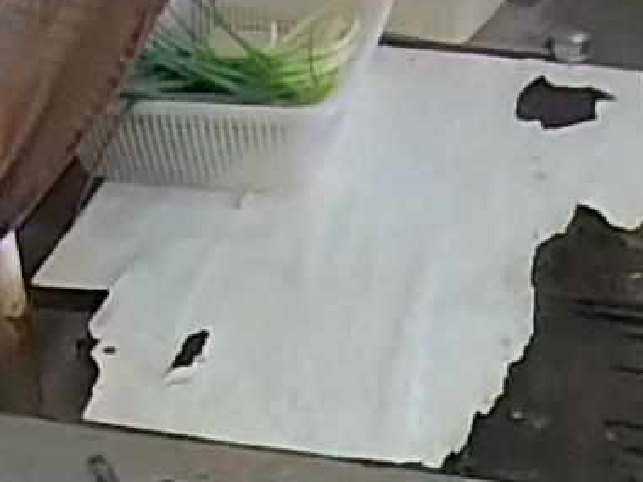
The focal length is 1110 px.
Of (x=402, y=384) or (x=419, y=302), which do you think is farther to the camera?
(x=419, y=302)

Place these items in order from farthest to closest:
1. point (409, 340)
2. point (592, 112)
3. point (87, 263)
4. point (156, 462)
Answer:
point (592, 112), point (87, 263), point (409, 340), point (156, 462)

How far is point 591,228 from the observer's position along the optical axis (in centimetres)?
76.3

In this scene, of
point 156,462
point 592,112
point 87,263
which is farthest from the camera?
point 592,112

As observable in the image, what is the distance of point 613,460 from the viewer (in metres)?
0.562

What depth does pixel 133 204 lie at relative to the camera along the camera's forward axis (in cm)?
77.0

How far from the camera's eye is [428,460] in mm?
559

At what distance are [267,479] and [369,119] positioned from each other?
0.380 m

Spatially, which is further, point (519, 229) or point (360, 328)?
point (519, 229)

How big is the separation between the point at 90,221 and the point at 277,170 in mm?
129

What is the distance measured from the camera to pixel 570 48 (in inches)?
38.94

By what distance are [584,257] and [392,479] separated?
0.258 m

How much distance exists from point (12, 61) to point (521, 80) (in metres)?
0.617

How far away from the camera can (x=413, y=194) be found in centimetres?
78.0

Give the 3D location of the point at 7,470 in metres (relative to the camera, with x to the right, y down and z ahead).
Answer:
(-0.159, 0.117, 0.567)

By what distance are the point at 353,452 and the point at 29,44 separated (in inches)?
10.23

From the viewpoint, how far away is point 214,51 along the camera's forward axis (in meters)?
0.840

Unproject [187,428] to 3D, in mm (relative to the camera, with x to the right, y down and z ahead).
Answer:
(-70, 97, 576)

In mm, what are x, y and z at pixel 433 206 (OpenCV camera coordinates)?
(77, -24, 769)

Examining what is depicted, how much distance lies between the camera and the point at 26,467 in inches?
22.41

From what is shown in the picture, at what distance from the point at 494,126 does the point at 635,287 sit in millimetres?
224

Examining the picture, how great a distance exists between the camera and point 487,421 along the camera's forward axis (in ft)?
1.917

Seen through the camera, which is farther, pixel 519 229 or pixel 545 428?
pixel 519 229
